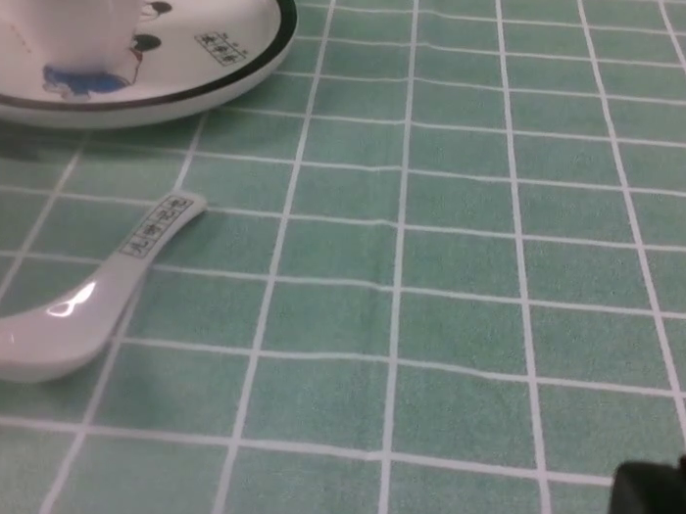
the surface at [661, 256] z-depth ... 355 millimeters
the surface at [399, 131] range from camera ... 417 millimeters
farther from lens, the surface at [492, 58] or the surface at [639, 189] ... The surface at [492, 58]
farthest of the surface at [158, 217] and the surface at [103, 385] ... The surface at [158, 217]
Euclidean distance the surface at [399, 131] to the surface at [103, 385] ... 192 millimeters
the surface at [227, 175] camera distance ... 385 millimeters
